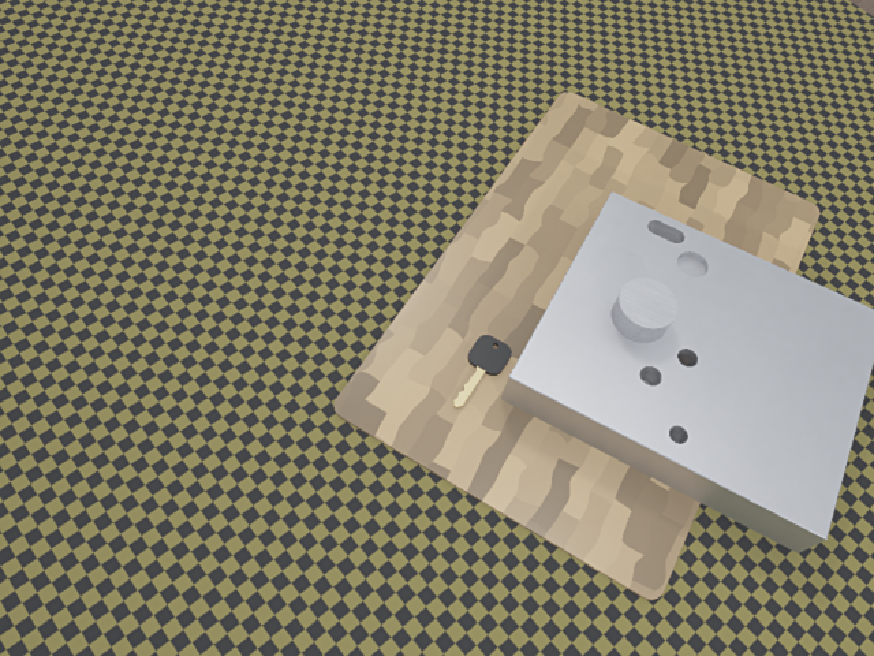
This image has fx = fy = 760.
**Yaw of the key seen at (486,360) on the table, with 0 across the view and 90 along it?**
Approximately 58°.

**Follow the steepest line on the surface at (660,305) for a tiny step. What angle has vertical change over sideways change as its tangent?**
Approximately 0°.

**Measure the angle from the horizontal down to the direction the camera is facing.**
Approximately 60°.

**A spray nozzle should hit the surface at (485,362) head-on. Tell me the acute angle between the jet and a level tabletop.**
Approximately 89°.

